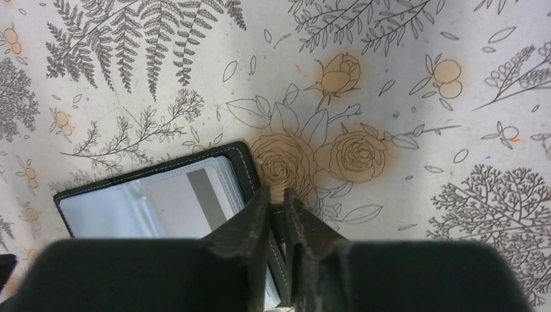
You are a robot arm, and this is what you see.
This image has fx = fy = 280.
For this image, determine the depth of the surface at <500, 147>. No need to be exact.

0.12 m

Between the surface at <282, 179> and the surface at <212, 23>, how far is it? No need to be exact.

0.09 m

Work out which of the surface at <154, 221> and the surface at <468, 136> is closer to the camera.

the surface at <468, 136>

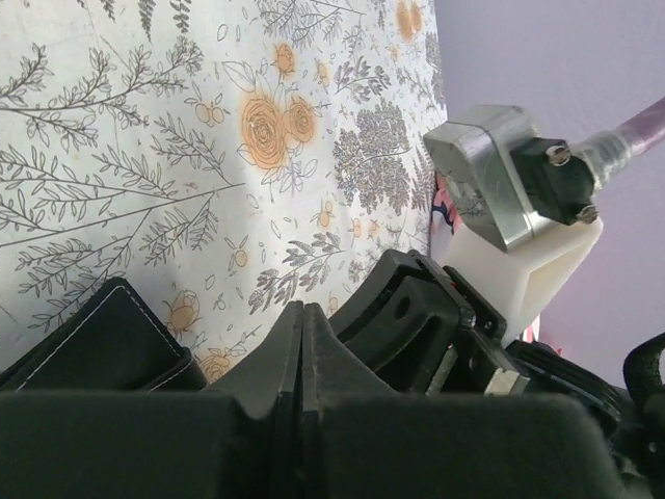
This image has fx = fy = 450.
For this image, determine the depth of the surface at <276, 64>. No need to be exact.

0.28 m

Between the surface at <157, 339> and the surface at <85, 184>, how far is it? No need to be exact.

0.07 m

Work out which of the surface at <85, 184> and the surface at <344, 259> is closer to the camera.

the surface at <85, 184>

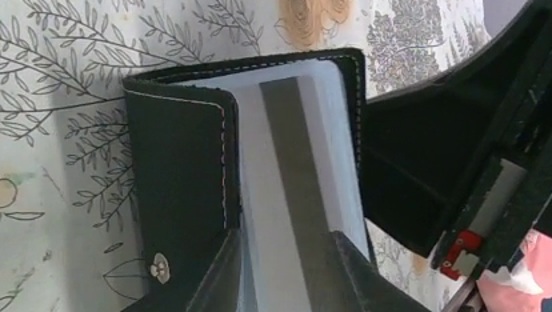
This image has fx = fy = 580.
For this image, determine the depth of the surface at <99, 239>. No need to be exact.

0.18 m

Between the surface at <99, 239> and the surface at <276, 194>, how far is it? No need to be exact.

0.06 m

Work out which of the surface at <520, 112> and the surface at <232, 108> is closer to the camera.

the surface at <232, 108>

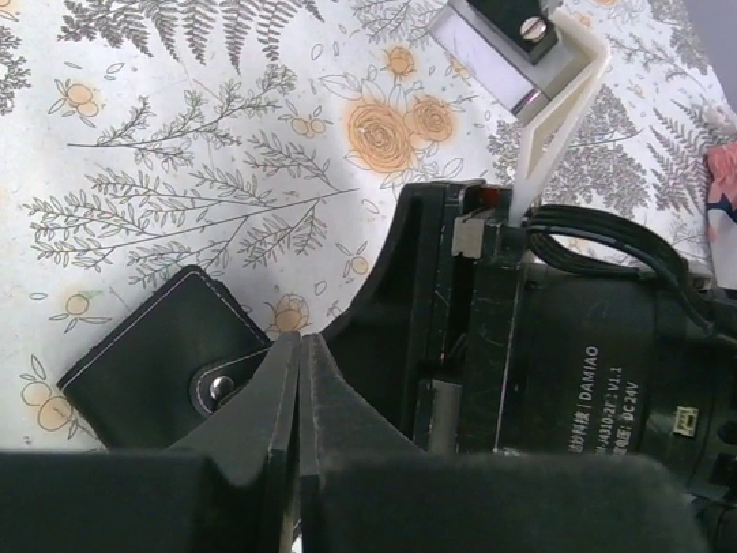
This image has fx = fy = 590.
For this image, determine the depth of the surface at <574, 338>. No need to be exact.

0.15 m

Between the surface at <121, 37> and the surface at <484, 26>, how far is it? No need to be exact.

0.19 m

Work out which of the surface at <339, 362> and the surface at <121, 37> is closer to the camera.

the surface at <339, 362>

